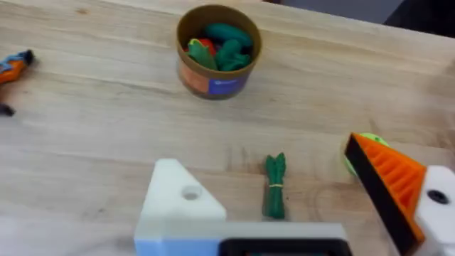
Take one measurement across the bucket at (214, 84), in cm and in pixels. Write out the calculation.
Actual size ≈ 13.3 cm
Edges: (178, 52), (259, 52)
Apparent size = 259 - 178 = 81 px
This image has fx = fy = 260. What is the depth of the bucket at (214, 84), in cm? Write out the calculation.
Depth = focal length × actual size / apparent size = 260 × 13.3 / 81 = 42.7 cm
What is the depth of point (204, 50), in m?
0.386
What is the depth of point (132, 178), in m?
0.394
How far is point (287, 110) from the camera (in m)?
0.491
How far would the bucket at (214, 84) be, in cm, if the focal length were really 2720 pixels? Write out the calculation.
Depth = focal length × actual size / apparent size = 2720 × 13.3 / 81 = 446.6 cm
